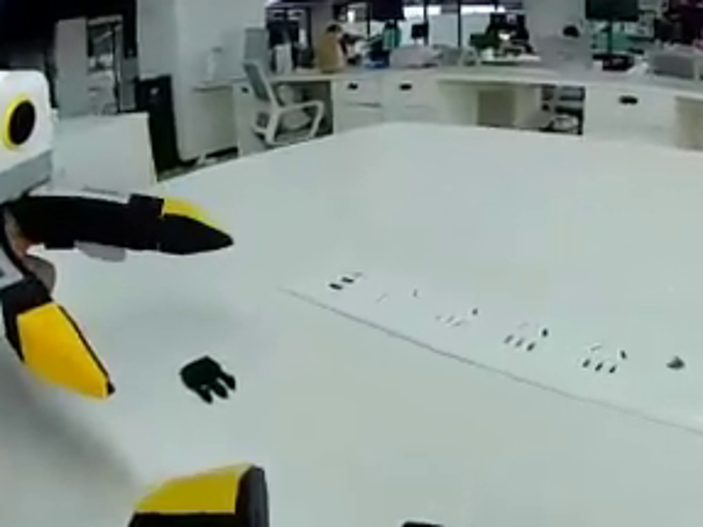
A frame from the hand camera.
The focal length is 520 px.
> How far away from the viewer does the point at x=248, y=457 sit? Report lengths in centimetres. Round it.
20 centimetres
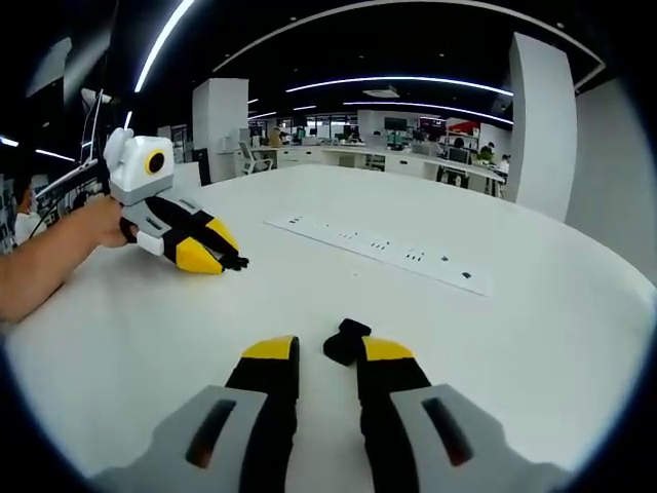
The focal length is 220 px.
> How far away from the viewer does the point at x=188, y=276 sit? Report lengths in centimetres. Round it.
19 centimetres
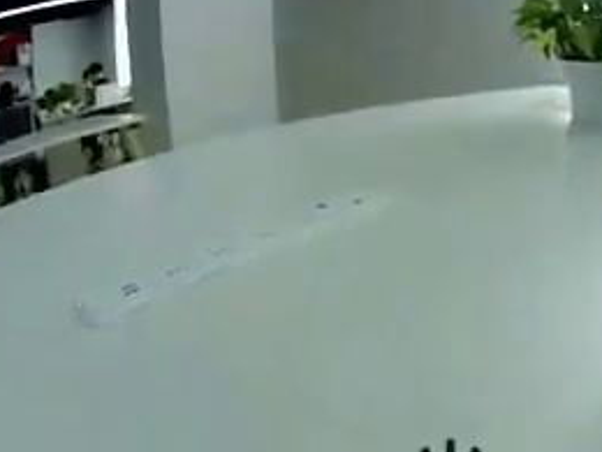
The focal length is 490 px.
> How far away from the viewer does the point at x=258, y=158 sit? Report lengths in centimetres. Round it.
76 centimetres
